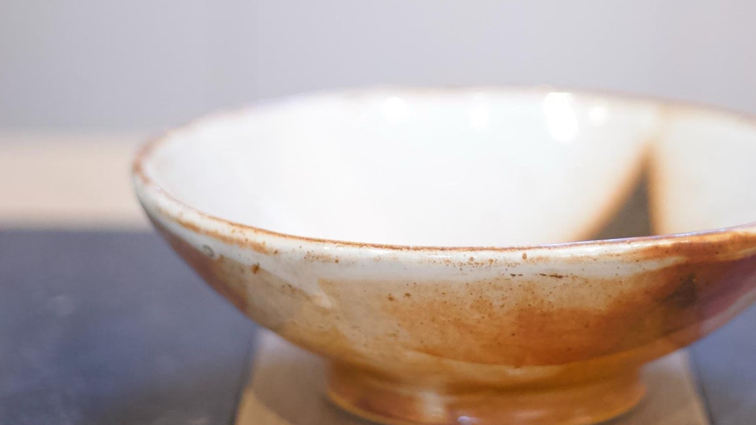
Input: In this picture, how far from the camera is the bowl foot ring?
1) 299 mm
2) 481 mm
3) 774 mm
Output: 2
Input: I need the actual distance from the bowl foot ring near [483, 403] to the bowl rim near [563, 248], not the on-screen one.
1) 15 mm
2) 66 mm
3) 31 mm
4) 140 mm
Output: 2
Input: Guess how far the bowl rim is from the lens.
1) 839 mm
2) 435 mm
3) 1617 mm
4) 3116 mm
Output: 2
